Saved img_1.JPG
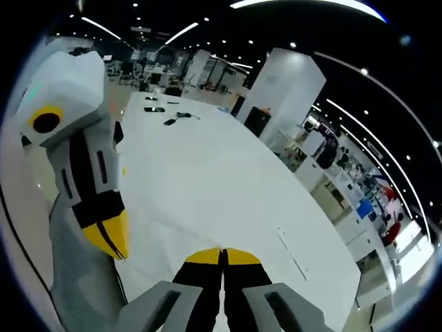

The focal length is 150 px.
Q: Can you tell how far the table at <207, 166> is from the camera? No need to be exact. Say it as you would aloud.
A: Twenty-seven inches.
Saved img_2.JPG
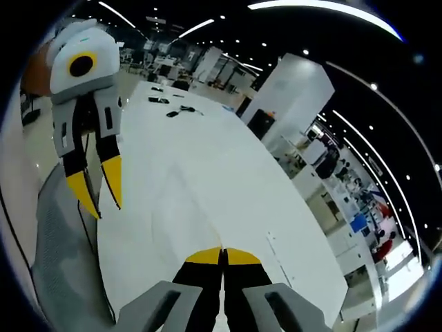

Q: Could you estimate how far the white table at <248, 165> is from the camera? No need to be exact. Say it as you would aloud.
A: Thirty-four inches.
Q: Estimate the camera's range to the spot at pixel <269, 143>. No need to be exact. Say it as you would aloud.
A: One hundred nine inches.
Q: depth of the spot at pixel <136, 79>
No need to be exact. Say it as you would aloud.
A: One hundred thirty-eight inches.
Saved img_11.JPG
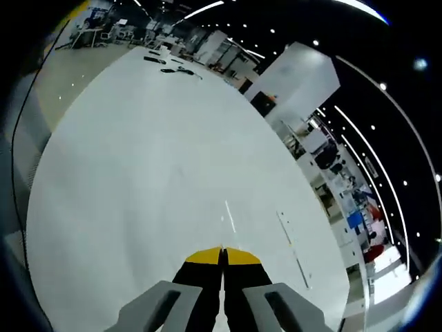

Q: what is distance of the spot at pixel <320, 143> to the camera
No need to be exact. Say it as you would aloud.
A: Seventy-five inches.
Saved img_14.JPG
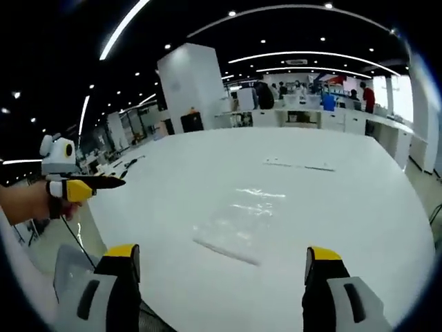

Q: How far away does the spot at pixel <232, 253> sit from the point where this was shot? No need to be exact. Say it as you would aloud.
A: Ten inches.
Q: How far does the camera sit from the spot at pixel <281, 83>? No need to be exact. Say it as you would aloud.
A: Two hundred five inches.
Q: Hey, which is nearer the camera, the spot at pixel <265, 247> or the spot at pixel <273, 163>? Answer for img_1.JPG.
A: The spot at pixel <265, 247>.
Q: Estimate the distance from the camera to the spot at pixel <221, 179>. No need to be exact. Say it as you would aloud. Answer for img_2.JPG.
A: Twenty-six inches.
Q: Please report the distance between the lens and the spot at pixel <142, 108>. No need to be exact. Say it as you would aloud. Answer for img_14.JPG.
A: Two hundred thirteen inches.
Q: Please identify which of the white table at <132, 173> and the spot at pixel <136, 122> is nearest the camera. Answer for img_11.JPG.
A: The white table at <132, 173>.
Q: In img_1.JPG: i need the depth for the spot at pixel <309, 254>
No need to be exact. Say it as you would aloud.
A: Twenty inches.
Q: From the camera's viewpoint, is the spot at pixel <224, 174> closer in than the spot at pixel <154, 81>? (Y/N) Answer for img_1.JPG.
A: Y.
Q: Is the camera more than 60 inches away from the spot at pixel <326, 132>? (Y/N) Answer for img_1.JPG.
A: Y.
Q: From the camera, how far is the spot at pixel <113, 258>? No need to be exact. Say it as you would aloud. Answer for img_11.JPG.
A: Five inches.
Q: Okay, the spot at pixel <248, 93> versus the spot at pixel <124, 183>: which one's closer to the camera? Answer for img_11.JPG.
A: The spot at pixel <124, 183>.
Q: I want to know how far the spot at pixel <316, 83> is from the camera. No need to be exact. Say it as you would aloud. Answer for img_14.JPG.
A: One hundred fifty-seven inches.
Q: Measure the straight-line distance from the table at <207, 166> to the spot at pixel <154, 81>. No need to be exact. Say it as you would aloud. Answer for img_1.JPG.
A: Two hundred four inches.
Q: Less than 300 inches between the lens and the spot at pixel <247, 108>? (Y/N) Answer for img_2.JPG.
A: Y.
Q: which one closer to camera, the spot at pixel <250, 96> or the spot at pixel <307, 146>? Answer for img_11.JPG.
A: The spot at pixel <307, 146>.
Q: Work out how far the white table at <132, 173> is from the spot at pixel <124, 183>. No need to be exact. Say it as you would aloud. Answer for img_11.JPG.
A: One inch.
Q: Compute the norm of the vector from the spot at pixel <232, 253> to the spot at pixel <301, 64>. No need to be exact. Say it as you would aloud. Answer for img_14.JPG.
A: Two hundred seventy-five inches.
